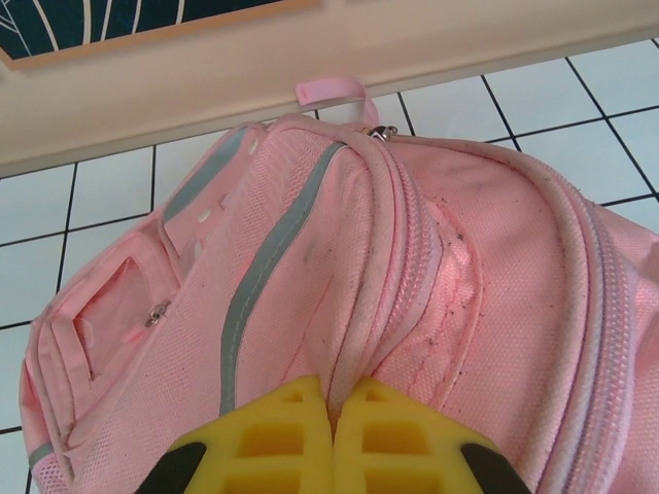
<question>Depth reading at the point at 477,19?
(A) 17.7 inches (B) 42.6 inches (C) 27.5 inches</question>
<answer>(A) 17.7 inches</answer>
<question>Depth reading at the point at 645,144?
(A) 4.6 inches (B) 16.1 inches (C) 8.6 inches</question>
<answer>(B) 16.1 inches</answer>
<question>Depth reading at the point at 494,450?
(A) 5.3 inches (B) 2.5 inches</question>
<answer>(B) 2.5 inches</answer>
